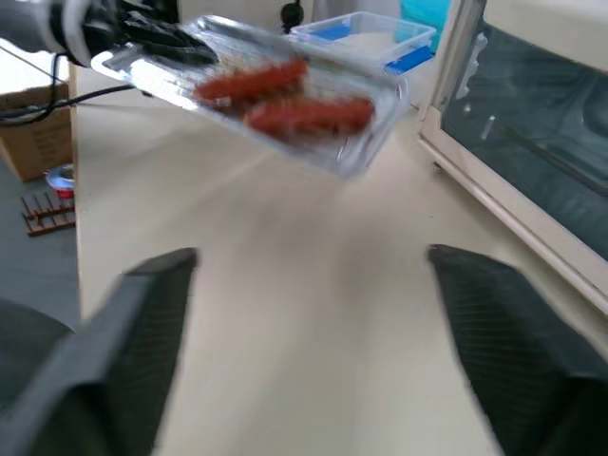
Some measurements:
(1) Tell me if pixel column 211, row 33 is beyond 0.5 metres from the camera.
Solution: no
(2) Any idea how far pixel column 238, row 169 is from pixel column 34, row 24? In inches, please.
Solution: 8.0 inches
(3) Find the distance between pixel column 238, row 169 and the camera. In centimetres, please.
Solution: 36.5 centimetres
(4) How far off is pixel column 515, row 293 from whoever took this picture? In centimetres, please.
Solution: 7.0 centimetres
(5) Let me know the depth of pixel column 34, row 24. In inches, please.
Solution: 12.0 inches
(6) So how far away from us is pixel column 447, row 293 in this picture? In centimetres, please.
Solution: 9.5 centimetres
